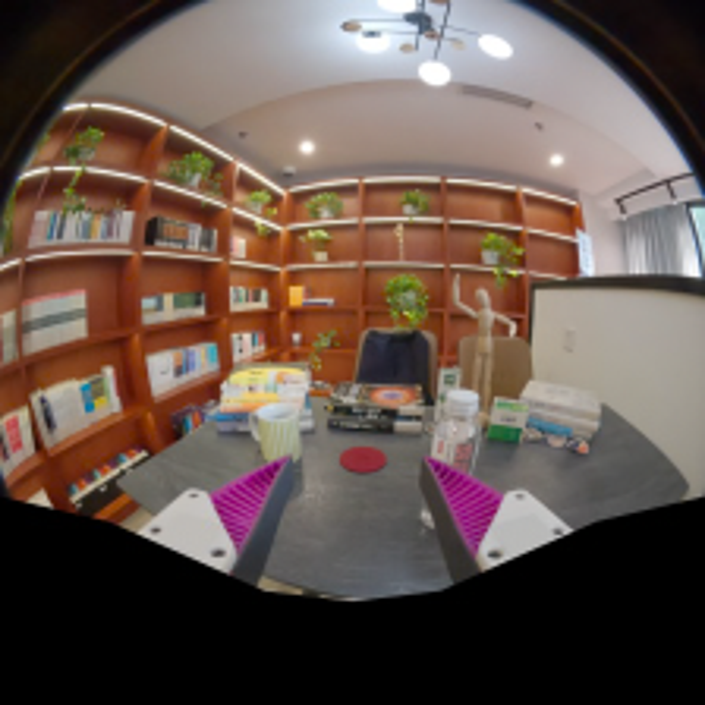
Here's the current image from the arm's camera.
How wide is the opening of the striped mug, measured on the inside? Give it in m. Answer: 0.075m
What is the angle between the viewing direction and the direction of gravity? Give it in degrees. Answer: 79°
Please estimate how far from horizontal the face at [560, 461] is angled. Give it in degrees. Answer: 0°
